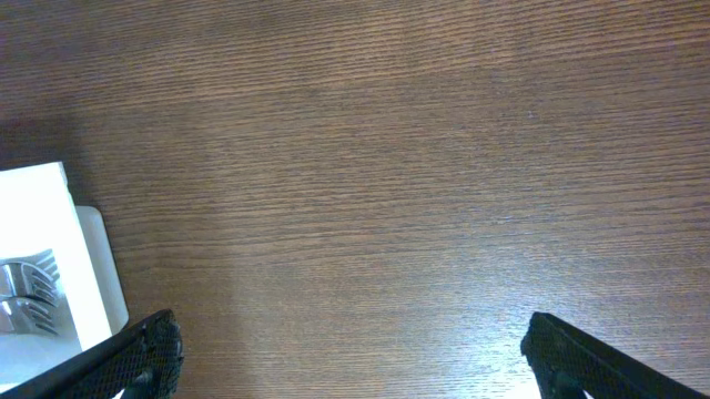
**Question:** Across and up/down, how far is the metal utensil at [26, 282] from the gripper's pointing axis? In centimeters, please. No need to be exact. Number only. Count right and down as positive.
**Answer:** [-21, 7]

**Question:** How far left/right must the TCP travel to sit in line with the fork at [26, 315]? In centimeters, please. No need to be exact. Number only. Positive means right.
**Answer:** -21

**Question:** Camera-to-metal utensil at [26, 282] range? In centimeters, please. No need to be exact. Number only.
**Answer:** 23

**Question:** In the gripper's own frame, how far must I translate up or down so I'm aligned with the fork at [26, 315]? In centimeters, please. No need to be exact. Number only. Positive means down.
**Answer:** 9

